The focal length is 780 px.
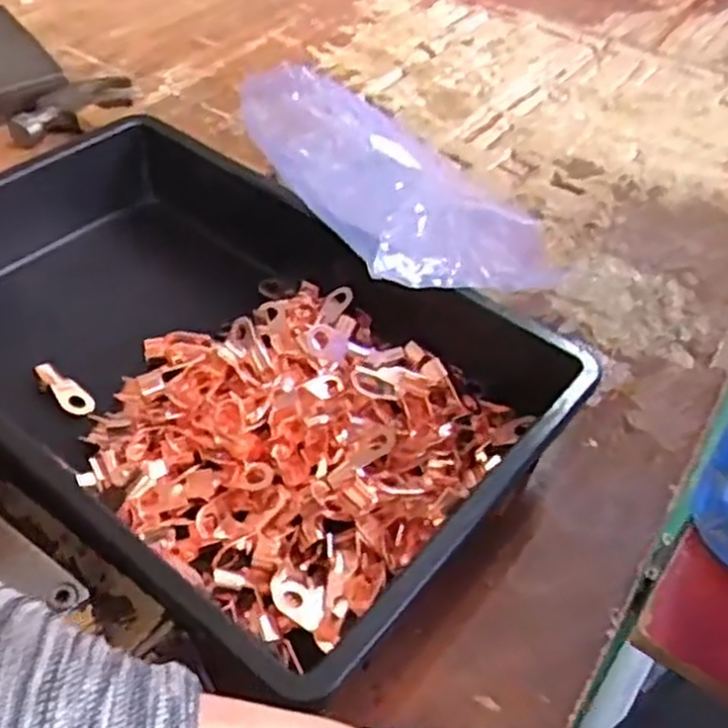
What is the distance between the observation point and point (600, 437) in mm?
457

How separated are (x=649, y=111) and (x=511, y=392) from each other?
1.530ft

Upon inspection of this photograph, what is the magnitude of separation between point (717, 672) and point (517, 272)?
27.6 cm

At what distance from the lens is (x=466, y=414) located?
0.428 meters

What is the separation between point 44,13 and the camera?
2.629ft

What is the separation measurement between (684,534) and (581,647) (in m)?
0.094

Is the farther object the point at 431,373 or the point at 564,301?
the point at 564,301

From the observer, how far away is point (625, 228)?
61.6 cm

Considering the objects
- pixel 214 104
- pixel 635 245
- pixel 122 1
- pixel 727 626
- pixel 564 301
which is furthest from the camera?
pixel 122 1

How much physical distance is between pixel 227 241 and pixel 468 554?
285 mm

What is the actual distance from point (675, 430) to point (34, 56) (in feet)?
1.946

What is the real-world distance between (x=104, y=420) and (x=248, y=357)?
8.9 centimetres

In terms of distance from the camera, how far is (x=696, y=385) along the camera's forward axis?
1.642 ft

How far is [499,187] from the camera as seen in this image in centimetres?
65.0

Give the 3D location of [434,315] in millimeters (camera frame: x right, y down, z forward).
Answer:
(44, -30, 501)

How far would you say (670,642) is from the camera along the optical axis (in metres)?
0.377

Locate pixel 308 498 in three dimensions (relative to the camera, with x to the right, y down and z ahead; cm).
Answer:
(-2.7, 6.6, 37.5)

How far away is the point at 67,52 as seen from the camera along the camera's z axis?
2.435 feet

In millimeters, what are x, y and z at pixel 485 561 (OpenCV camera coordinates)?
(62, 101, 395)

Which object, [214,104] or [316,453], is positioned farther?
[214,104]

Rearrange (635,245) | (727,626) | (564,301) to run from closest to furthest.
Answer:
(727,626) < (564,301) < (635,245)

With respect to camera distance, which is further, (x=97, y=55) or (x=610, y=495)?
(x=97, y=55)

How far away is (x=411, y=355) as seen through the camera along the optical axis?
47.1 cm
